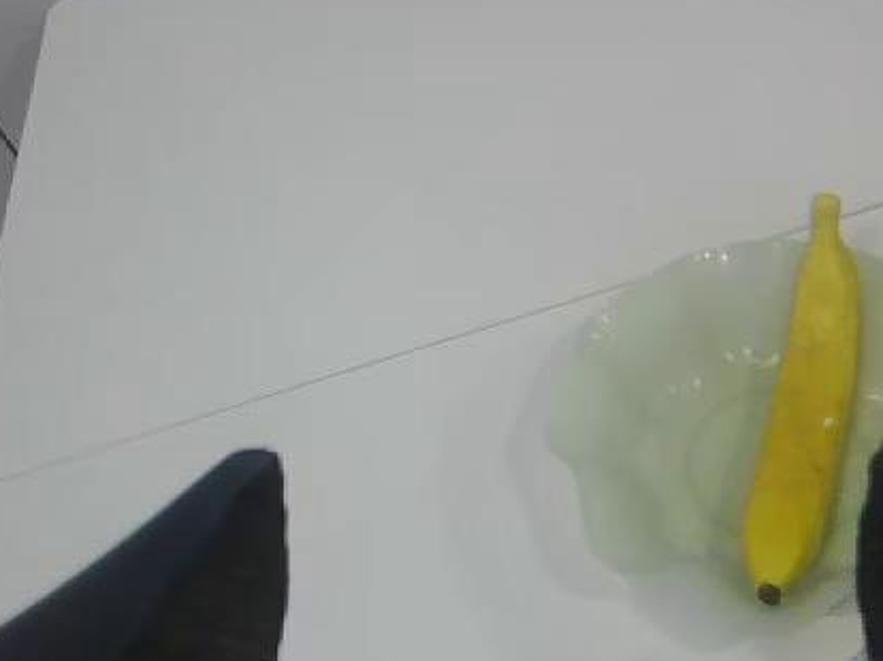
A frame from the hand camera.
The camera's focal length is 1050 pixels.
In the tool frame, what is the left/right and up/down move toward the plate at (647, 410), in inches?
Right 2in; down 8in.

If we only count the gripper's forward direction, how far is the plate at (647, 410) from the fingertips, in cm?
39cm.

